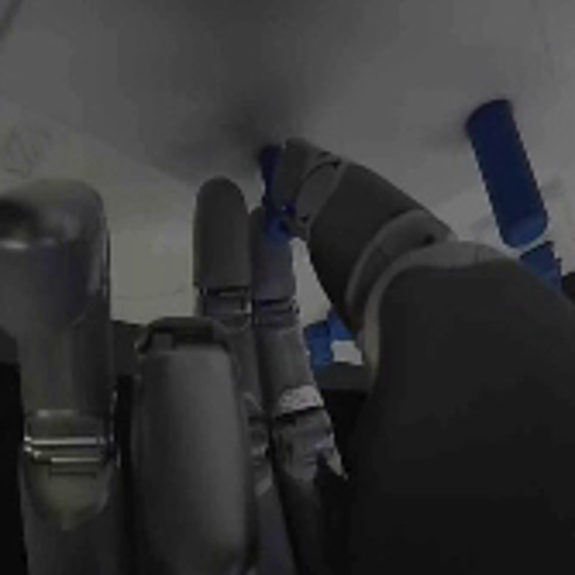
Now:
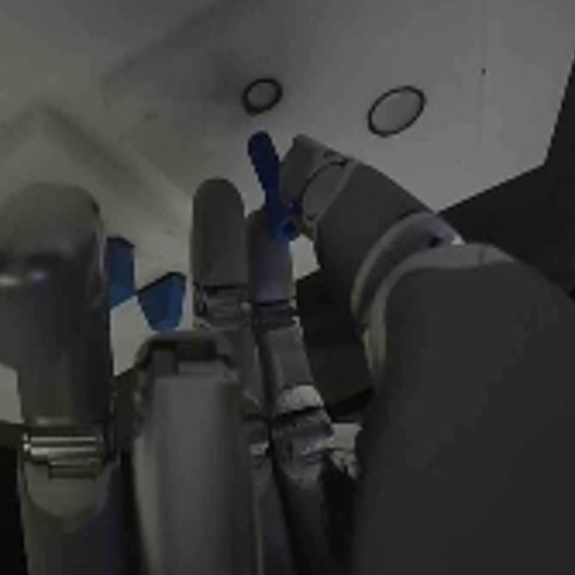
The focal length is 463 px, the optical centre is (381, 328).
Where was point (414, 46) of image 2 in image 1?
out of view
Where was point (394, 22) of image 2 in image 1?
out of view
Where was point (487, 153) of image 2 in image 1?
out of view
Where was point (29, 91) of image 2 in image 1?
[558, 173]
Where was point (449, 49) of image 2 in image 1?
out of view
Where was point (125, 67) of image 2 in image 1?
out of view
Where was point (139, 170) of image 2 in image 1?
out of view
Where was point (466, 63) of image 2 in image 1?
out of view
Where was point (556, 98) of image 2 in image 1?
out of view
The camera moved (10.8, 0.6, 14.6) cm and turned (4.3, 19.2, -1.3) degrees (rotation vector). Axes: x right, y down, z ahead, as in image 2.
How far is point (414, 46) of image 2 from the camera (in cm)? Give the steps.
Same point in image 1: out of view, so can't triangulate
Depth ≈ 13.6 cm
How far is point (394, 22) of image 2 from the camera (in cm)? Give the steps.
Same point in image 1: out of view, so can't triangulate
Depth ≈ 12.5 cm
